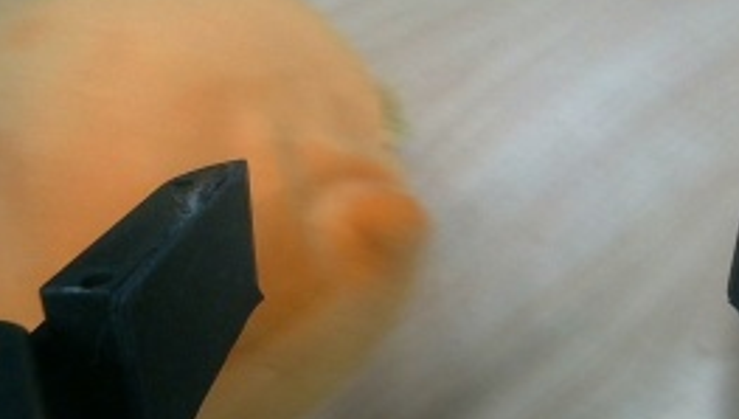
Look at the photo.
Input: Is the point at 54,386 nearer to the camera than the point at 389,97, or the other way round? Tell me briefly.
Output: The point at 54,386 is nearer.
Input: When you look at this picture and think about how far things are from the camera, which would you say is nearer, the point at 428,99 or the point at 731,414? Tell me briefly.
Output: The point at 731,414 is closest.
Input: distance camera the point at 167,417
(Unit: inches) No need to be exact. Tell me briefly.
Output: Approximately 3 in.
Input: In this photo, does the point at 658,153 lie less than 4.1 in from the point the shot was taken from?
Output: no
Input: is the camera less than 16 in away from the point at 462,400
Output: yes
